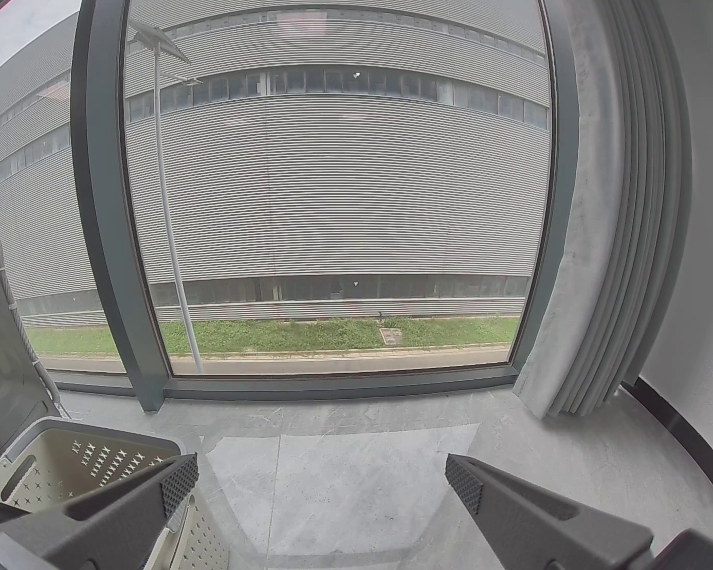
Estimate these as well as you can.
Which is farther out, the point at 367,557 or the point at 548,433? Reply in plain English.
It would be the point at 548,433.
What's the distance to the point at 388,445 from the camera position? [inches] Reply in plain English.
Roughly 28.2 inches.
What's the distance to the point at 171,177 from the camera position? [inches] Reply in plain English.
The point at 171,177 sits about 26.3 inches away.
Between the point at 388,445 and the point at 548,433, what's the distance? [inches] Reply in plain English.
I get 22.8 inches.
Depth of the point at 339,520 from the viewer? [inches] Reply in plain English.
Approximately 18.8 inches.
